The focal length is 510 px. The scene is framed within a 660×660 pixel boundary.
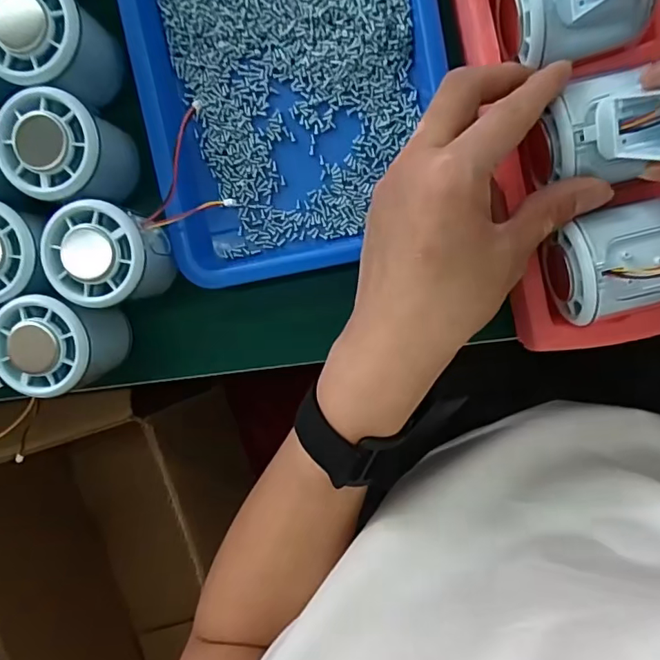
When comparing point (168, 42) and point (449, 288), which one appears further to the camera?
point (168, 42)

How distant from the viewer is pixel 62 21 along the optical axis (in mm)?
270

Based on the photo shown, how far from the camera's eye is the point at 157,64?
0.998ft

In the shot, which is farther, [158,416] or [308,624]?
[158,416]

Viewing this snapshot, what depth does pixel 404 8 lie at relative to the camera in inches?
11.24

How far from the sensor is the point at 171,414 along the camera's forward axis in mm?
462

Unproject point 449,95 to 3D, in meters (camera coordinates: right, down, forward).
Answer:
(0.053, -0.104, 0.225)

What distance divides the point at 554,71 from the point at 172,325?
27.5 centimetres

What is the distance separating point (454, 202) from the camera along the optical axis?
0.677ft

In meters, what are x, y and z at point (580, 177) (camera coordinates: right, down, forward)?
(0.117, -0.071, 0.234)

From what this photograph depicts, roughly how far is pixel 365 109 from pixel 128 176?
15.3 cm

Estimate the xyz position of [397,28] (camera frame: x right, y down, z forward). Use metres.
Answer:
(0.039, -0.171, 0.289)

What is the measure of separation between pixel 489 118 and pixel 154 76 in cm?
19.9

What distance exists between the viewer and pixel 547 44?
0.777 feet

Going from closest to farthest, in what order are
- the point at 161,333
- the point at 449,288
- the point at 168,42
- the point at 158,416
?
the point at 449,288, the point at 168,42, the point at 161,333, the point at 158,416

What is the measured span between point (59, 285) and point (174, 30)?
16.6 centimetres

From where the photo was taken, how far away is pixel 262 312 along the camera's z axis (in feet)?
1.252

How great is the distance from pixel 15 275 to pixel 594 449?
0.364 m

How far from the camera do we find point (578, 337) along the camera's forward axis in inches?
10.50

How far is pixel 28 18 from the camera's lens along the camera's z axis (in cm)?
26.9

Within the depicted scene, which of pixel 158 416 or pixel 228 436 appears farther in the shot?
pixel 228 436

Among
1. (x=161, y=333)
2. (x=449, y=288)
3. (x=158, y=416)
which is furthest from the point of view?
(x=158, y=416)

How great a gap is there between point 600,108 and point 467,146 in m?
0.072
